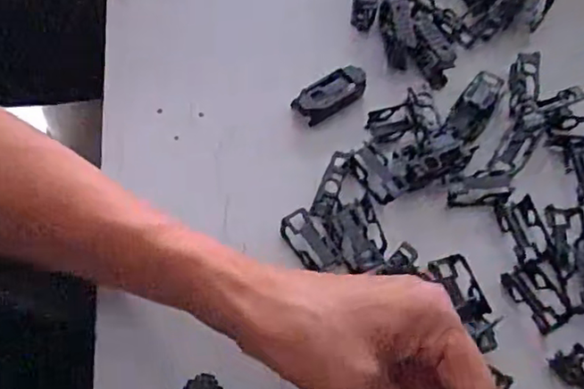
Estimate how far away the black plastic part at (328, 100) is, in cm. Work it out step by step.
Edges: (297, 115), (365, 73)
Real size ≈ 5.1 cm
Apparent size = √((365 − 297)² + (115 − 73)²) = 80 px
Focal length ≈ 600 px
Depth = focal length × real size / apparent size = 600 × 5.1 / 80 = 38.2 cm
